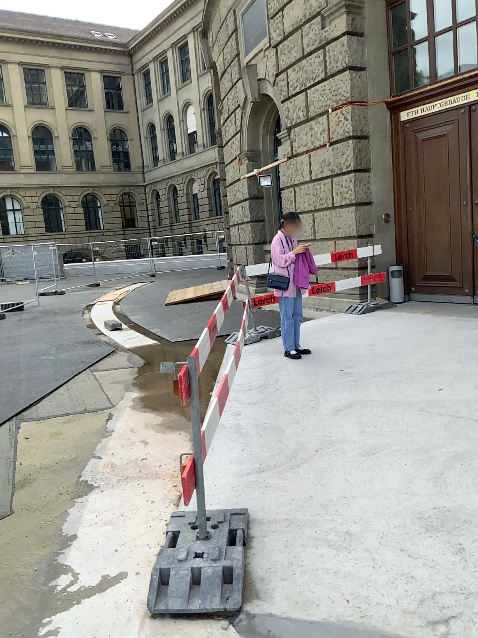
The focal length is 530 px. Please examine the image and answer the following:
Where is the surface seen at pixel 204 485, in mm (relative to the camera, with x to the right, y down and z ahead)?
(-210, 989, 3107)

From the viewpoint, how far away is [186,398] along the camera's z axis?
2.45 meters

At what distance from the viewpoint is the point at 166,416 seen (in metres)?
4.88

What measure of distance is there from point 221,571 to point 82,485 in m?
1.55

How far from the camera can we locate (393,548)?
2.49m

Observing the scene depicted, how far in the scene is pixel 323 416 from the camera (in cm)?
418

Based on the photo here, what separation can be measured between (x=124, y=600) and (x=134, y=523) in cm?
69

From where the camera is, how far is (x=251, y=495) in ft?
10.1

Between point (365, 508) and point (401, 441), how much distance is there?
89cm

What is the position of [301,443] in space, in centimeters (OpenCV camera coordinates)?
(43, 89, 372)

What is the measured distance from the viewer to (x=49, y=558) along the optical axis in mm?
2717

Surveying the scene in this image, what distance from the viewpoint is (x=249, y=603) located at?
2.22 meters

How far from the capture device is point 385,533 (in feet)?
8.57

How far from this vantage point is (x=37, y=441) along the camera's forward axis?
464 centimetres

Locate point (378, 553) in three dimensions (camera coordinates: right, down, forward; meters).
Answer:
(0.64, 1.10, 2.46)
